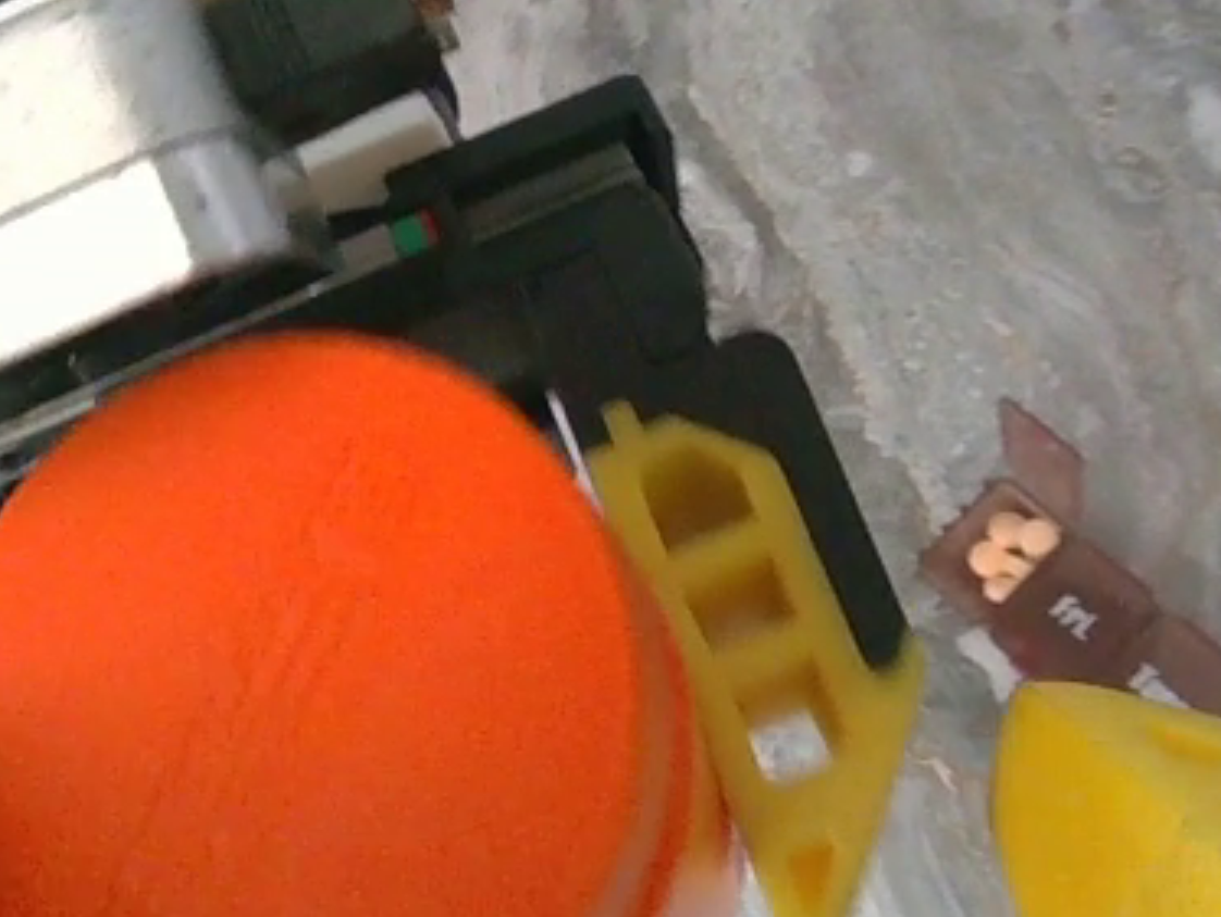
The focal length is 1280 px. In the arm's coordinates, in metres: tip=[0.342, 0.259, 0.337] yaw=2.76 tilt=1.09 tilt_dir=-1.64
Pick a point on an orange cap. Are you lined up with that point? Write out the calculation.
Orange cap: at (311, 752)
Spot straight below the gripper: (479, 754)
Error right in the image ≈ -0.001 m
Error up in the image ≈ -0.003 m
Image right, in the arm's axes = (cos(yaw), sin(yaw)) = (cos(2.76), sin(2.76)) = (-0.928, 0.372)
Image up, in the arm's axes = (-sin(yaw), cos(yaw)) = (-0.372, -0.928)
Move = error right * image right + error up * image up = -0.001 * (-0.928, 0.372) + (-0.003) * (-0.372, -0.928) = (0.002, 0.002) m
Goal = tip + move = (0.342, 0.259) + (0.002, 0.002) = (0.344, 0.261) m
Distance to move = sqrt(0.002^2 + 0.002^2) = 0.003 m
Lined up (within 0.02 m)? 0.003 < 0.02, so yes
